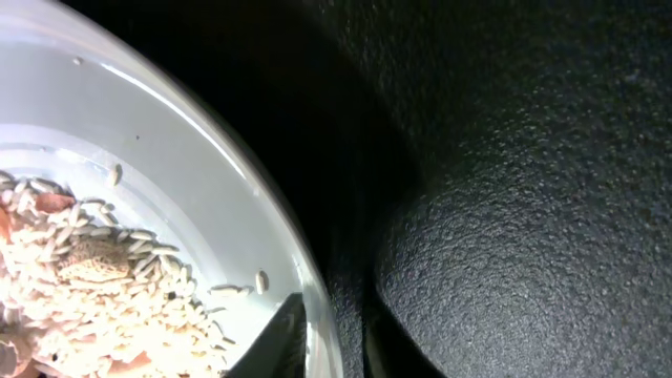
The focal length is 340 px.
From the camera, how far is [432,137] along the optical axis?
0.078 meters

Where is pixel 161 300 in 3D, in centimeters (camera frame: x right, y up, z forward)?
(-5.1, -3.3, 9.9)

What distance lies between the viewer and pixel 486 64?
71 millimetres

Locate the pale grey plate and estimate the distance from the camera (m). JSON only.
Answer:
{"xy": [189, 200], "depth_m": 0.092}

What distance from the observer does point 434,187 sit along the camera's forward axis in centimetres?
8.2

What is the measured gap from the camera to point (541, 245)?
0.269ft

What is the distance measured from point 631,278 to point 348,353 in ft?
0.253

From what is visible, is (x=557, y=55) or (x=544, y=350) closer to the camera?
(x=557, y=55)

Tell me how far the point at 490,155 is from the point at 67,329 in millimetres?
127

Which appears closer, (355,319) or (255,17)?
(255,17)

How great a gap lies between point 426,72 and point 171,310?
0.095m

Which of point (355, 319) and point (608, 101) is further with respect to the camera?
point (355, 319)

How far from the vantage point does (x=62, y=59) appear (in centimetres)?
8.6

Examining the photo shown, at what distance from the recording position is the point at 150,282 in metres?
0.097

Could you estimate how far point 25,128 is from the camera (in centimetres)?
9.3

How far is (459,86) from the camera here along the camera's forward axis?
0.240 feet

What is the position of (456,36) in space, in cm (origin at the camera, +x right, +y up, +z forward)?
(2.5, 3.2, 7.0)

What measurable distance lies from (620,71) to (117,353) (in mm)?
148
